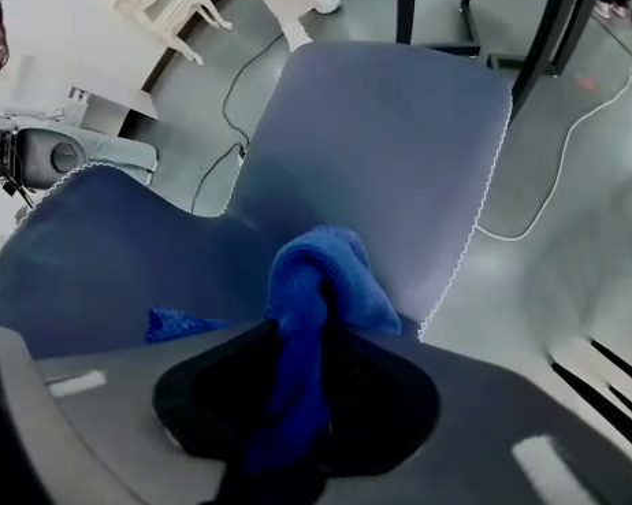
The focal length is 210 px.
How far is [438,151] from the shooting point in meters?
0.229

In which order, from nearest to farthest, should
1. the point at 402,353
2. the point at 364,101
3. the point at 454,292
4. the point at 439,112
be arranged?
the point at 402,353 → the point at 439,112 → the point at 364,101 → the point at 454,292

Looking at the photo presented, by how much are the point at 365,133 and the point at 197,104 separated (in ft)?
4.617

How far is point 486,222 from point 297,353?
0.716m

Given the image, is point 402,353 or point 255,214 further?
point 255,214

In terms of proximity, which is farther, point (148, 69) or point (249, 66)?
point (148, 69)

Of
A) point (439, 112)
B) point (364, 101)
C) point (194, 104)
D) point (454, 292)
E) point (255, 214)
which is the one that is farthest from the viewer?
point (194, 104)

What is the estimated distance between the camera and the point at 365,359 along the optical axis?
0.236ft

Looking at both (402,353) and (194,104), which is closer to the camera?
(402,353)

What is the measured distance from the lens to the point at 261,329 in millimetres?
91

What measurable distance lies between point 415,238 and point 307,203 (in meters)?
0.160

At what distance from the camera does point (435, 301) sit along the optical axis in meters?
0.251

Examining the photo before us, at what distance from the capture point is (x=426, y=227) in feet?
0.810

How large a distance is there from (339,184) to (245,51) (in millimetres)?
1336

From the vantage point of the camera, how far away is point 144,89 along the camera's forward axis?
1.254 m

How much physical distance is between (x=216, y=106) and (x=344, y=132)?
1.167 m

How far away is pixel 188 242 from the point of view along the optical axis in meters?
0.257

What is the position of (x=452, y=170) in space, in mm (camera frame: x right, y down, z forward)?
(177, -100, 226)

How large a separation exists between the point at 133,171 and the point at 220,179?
899 mm

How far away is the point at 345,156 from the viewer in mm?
274

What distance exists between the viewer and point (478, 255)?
0.570m

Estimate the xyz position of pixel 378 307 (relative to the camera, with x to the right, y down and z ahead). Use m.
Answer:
(0.034, 0.030, 0.112)

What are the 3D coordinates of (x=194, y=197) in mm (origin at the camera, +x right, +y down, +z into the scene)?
(-711, -308, 1067)
